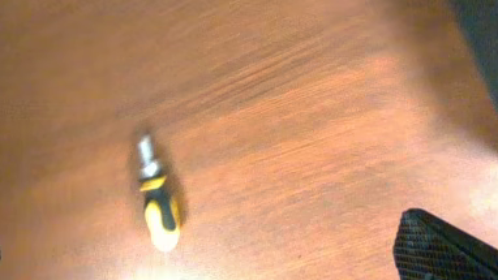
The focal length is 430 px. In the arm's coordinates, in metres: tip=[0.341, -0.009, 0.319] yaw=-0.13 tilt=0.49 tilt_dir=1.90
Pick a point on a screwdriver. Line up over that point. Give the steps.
Screwdriver: at (159, 201)
Where the gripper would land: (273, 112)
Offset right in the picture ≈ -0.106 m
Offset up in the picture ≈ -0.089 m
Picture right, in the arm's axes = (cos(yaw), sin(yaw)) = (cos(-0.13), sin(-0.13)) = (0.992, -0.130)
Picture up, in the arm's axes = (-sin(yaw), cos(yaw)) = (0.130, 0.992)
Move = offset right * picture right + offset up * picture up = -0.106 * (0.992, -0.130) + (-0.089) * (0.130, 0.992) = (-0.117, -0.075) m
New position = tip + move = (0.341, -0.009) + (-0.117, -0.075) = (0.224, -0.084) m
Distance to move = sqrt((-0.117)^2 + (-0.075)^2) = 0.139 m
Lined up before the move (within 0.02 m)? 0.139 >= 0.02, so no
